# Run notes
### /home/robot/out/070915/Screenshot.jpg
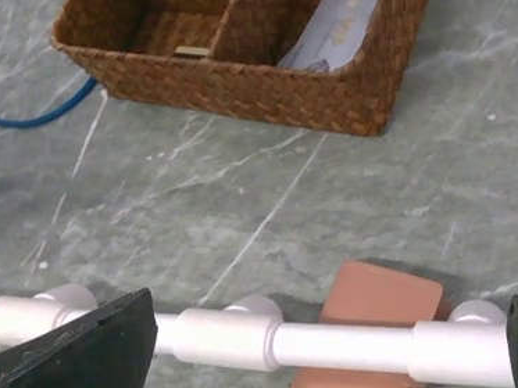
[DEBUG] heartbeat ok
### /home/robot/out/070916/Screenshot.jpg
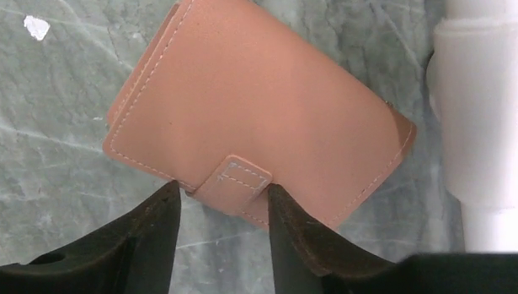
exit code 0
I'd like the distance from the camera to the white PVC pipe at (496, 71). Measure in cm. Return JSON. {"answer_cm": 10.9}
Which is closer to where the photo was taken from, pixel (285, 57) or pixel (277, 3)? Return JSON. {"answer": "pixel (285, 57)"}
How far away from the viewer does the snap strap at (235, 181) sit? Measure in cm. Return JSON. {"answer_cm": 14.5}
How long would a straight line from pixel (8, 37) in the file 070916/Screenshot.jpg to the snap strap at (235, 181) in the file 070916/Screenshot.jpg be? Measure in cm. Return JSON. {"answer_cm": 11.0}
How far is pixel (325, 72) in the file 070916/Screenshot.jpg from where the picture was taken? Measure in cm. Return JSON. {"answer_cm": 13.5}
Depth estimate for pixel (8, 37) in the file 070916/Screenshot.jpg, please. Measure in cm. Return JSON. {"answer_cm": 14.3}
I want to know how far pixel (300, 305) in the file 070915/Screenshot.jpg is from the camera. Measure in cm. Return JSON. {"answer_cm": 41.1}
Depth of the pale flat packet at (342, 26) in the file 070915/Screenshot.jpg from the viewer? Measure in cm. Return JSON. {"answer_cm": 48.0}
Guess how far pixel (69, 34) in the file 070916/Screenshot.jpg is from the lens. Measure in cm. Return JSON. {"answer_cm": 14.6}
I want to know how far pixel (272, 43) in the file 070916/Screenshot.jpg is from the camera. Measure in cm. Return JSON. {"answer_cm": 12.6}
